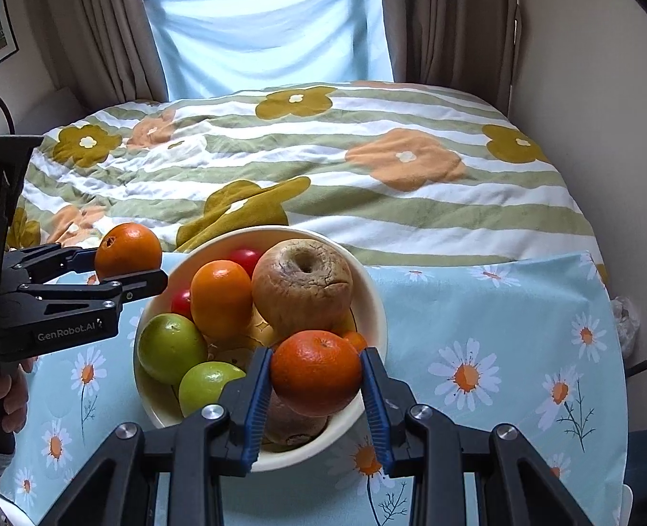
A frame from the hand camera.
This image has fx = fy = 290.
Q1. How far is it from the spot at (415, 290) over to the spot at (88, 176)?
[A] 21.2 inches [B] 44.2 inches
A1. B

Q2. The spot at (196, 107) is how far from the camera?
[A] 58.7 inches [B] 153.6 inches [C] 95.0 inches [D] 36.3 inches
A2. D

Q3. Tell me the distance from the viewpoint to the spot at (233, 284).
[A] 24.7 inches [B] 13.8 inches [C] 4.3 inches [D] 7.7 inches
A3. D

